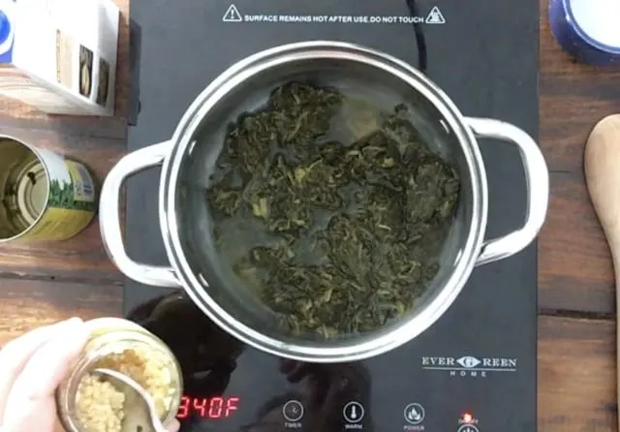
**What's the camera's distance to the wilted greens in pot at [331, 210] in metres?**
Estimated at 0.923m.

**Give an estimate of the distance between the pot right handle at [533, 189] and the pot rim at [284, 58]. Measure in metres.**
Around 0.183m, point to point.

**Estimate the camera's range to the stainless steel pot at [255, 92]. Measure in metres.**
Approximately 0.907m.

**Between the wilted greens in pot at [331, 210] and the stainless steel pot at [255, 92], how far is it in metres?**
Roughly 0.098m.

**Compute the depth of the pot right handle at [533, 189] in camera coordinates. Measure in metres.**
Depth: 0.842m.

**is the point at [226, 275] closer than 0.61m to the camera
Reply YES or NO.**
NO

**distance the point at [559, 81] and the point at [337, 140]
Measure in metres.**
roughly 0.163m

